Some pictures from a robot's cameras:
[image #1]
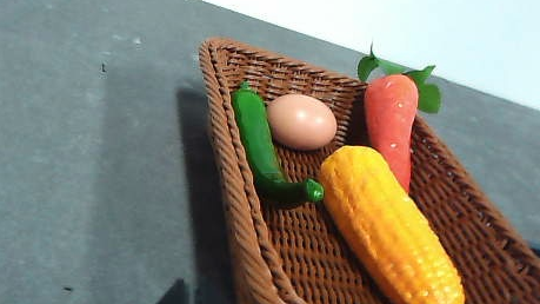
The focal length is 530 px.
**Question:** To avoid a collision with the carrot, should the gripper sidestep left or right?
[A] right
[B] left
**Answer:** B

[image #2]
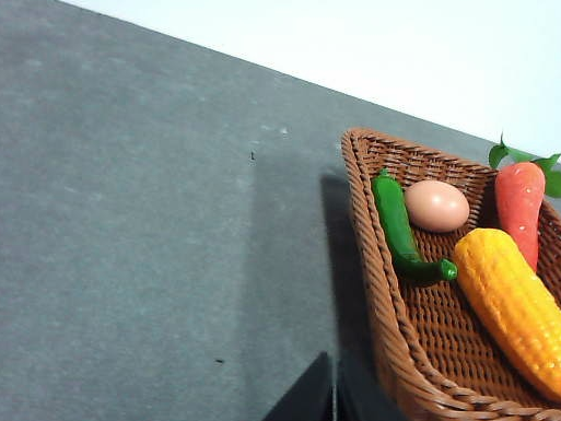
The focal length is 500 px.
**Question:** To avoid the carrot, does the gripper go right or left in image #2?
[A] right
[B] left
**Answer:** B

